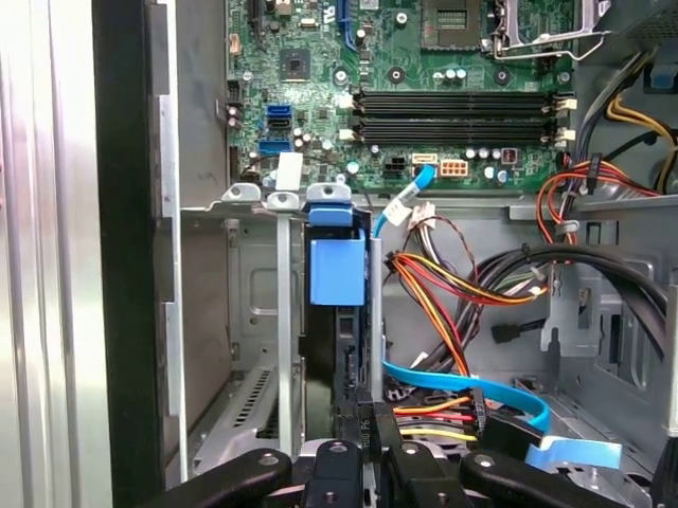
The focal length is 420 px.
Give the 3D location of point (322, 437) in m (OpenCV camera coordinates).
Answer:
(-0.007, 0.074, 0.173)

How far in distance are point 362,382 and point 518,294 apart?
0.532 feet

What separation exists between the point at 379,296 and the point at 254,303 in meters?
0.168

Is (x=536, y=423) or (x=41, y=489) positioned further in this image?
(x=41, y=489)

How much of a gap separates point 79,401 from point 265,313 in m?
0.169

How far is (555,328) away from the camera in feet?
0.879

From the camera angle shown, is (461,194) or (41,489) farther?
(41,489)

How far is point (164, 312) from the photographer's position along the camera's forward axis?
0.157 meters

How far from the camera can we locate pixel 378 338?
7.02 inches

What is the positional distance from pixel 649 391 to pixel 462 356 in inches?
3.80

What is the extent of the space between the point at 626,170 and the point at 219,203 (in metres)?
0.300

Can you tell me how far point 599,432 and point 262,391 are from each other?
208 millimetres

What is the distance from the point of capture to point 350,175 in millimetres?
299

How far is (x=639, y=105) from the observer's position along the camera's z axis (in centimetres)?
30.3

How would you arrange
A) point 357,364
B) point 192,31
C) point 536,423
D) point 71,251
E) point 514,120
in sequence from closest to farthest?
point 536,423 < point 357,364 < point 192,31 < point 514,120 < point 71,251

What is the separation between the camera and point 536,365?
32.5cm

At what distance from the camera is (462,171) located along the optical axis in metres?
0.293

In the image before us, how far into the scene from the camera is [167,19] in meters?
0.150

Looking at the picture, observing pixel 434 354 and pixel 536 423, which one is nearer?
pixel 536 423

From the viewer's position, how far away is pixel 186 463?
0.163 meters

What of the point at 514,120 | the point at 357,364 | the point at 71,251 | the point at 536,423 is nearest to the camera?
the point at 536,423

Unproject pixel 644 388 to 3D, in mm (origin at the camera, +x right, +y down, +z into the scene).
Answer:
(164, 70, 223)

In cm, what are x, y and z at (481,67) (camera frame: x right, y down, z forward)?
(10.1, -13.6, 29.4)
